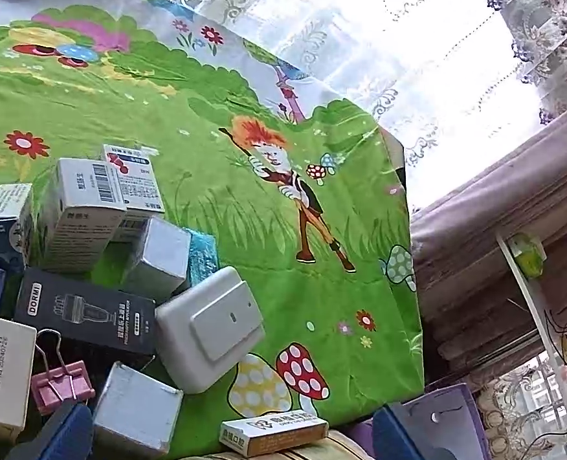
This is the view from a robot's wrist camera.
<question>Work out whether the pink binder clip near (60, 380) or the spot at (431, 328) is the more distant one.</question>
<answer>spot at (431, 328)</answer>
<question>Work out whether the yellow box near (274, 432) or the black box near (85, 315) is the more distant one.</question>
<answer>yellow box</answer>
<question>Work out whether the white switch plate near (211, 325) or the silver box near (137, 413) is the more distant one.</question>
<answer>white switch plate</answer>
